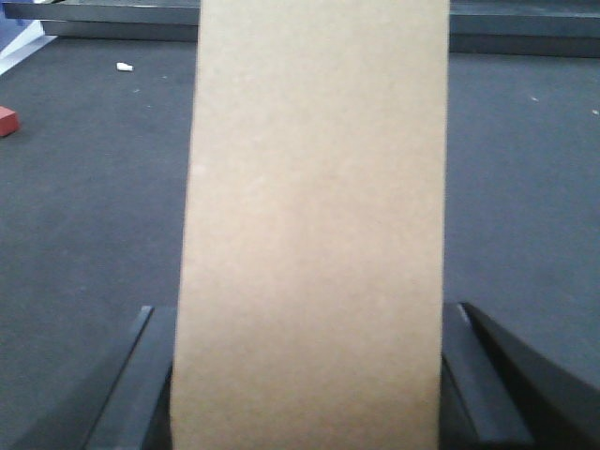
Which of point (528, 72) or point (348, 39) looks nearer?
point (348, 39)

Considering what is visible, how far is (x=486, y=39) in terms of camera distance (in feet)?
3.10

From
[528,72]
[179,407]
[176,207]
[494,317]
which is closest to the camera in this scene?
[179,407]

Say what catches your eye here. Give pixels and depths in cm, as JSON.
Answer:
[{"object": "cardboard box", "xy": [314, 216], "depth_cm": 8.6}, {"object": "conveyor", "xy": [85, 207], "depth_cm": 66.2}]

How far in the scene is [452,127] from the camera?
28.98 inches

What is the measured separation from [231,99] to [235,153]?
0.42 inches

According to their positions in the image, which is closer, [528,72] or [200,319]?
[200,319]

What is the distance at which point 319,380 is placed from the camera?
0.275ft

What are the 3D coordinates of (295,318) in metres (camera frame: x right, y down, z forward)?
(-0.001, 0.020, 0.084)

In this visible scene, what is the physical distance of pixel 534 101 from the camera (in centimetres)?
81.3

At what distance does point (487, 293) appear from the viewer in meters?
0.52

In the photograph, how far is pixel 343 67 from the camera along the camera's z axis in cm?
8.9

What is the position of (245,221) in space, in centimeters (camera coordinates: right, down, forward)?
(-1.0, 0.2, 8.6)

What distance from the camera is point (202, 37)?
90 mm

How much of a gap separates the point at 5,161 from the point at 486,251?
74.9 centimetres

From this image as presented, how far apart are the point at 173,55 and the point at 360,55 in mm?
1053

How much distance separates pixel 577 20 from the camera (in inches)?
34.81

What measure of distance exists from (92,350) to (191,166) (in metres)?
0.47
